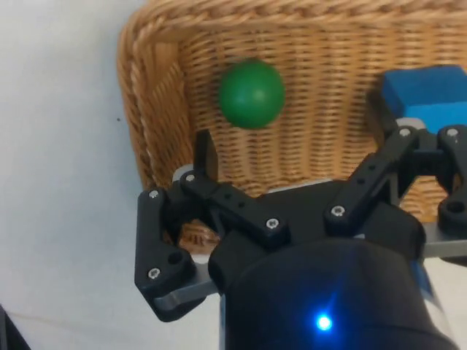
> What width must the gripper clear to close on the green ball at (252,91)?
4.1 cm
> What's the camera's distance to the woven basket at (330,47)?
29.4 cm
